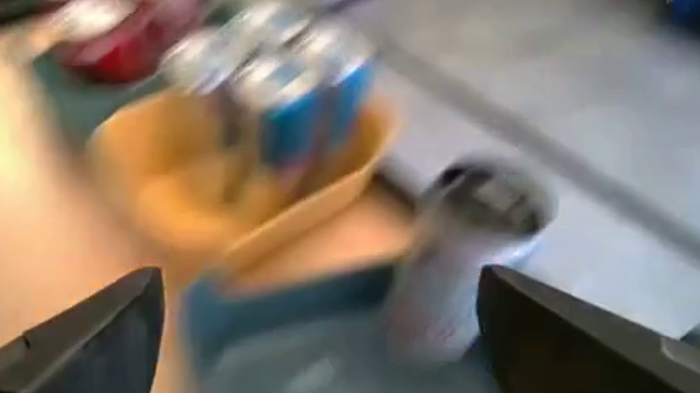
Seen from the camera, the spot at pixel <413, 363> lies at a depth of 38.1 cm.
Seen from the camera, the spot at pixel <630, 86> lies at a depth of 225.6 cm.
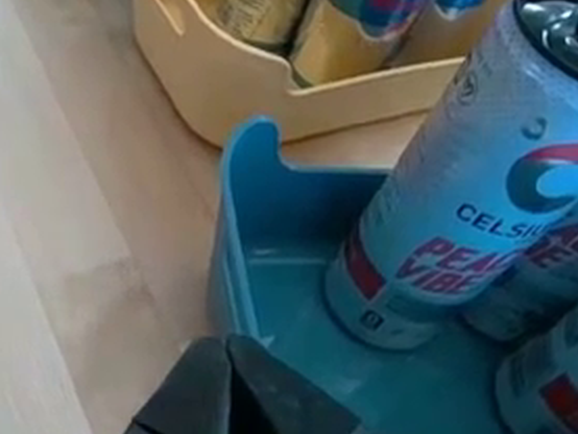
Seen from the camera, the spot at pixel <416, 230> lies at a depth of 26.3 cm.
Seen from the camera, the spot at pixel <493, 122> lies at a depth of 22.6 cm.
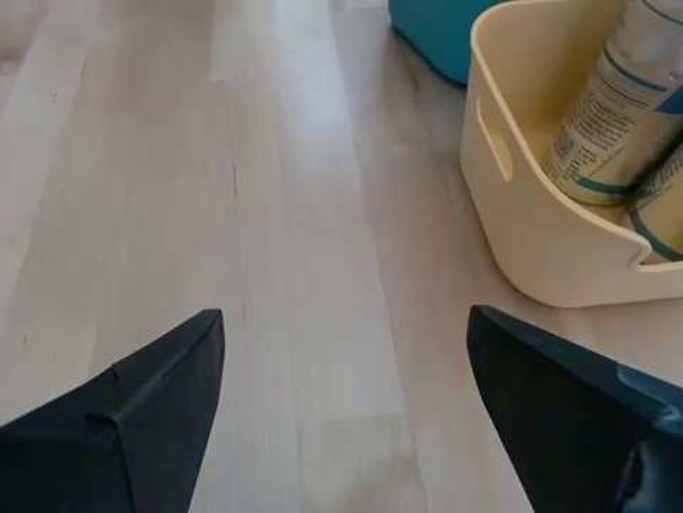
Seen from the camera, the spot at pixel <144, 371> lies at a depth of 7.1 cm.
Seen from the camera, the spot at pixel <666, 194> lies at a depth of 22.0 cm.
